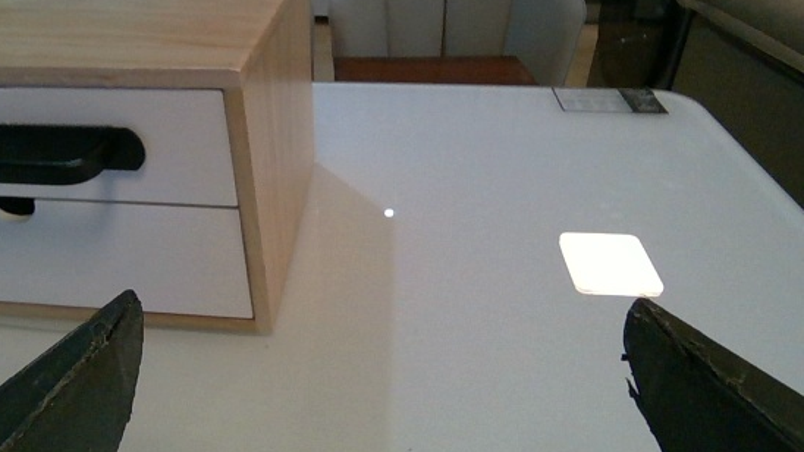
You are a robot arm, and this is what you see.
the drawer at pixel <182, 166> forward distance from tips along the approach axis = 23.9 cm
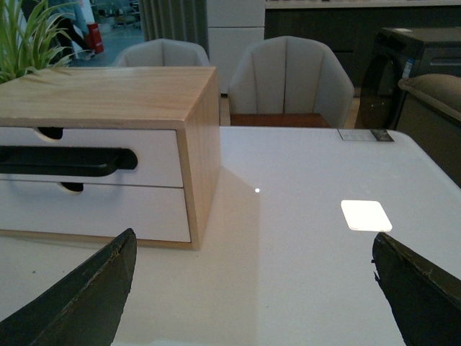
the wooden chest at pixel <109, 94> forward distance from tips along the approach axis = 33.6 cm
